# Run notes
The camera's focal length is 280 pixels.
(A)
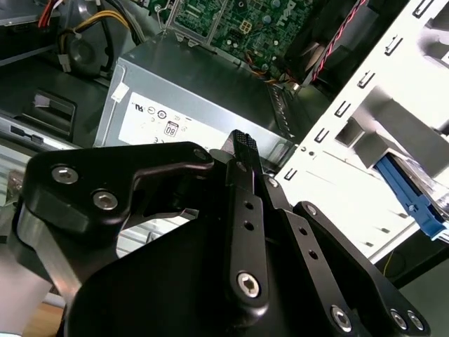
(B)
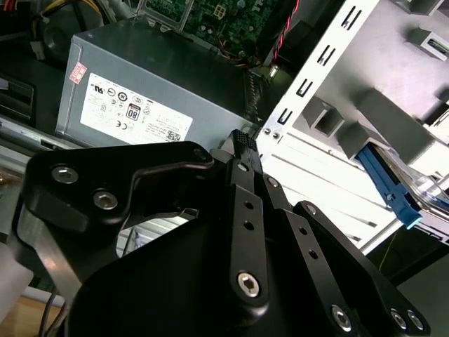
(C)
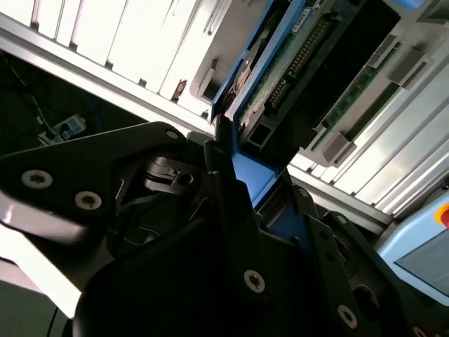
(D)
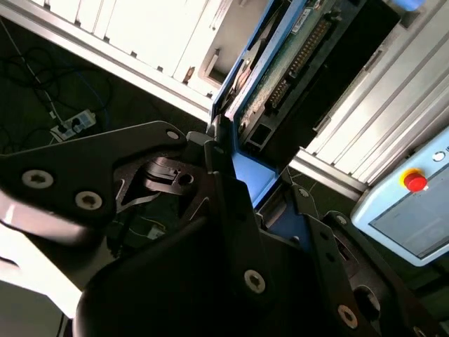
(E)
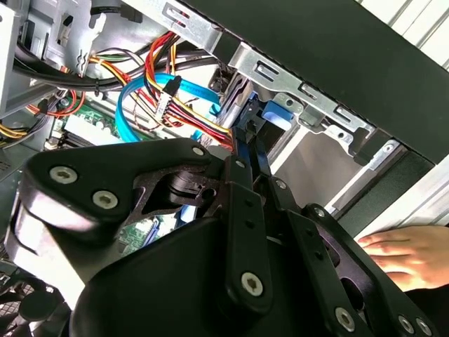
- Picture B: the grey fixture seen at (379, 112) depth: 31 centimetres
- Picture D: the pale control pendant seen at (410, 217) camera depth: 49 centimetres
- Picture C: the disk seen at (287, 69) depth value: 12 centimetres
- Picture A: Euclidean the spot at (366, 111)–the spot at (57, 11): 38 centimetres
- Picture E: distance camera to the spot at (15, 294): 33 centimetres
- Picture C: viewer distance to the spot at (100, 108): 121 centimetres
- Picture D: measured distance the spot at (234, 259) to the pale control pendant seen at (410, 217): 54 centimetres
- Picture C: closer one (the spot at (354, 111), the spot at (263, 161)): The spot at (263, 161)
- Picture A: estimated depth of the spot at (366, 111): 36 centimetres
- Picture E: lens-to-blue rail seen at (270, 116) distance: 15 centimetres
